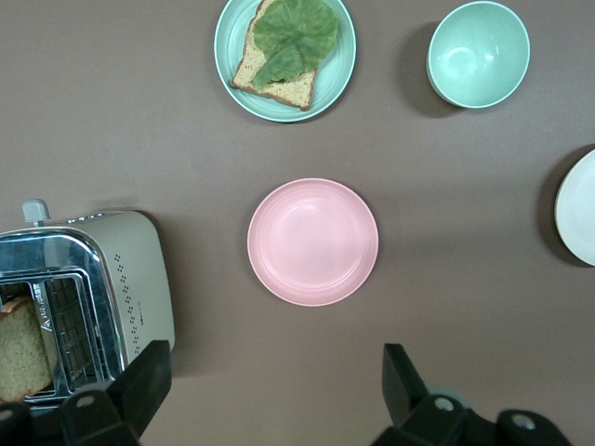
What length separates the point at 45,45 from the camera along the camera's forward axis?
51.9 cm

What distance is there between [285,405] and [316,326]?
0.153 meters

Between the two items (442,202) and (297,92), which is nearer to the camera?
(297,92)

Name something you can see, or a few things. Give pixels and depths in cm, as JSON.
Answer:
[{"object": "pale pink flat round plate", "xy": [312, 242], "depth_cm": 56.5}]

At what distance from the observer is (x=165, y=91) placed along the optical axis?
52.9 centimetres

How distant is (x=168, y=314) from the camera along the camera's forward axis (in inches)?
21.79

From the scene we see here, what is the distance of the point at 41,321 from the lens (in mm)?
410

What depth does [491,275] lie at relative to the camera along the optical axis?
57.6 centimetres

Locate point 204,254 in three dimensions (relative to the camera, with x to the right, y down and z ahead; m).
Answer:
(-0.151, 0.043, 0.570)

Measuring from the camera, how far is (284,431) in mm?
621

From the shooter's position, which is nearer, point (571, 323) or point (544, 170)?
point (544, 170)

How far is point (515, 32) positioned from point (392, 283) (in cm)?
39.0

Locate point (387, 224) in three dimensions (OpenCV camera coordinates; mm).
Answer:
(135, -4, 563)

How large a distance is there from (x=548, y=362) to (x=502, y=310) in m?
0.127

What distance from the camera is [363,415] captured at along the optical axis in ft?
2.021

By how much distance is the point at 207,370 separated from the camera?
60.3 cm

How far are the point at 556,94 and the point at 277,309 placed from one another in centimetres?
53.6

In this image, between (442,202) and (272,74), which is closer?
(272,74)
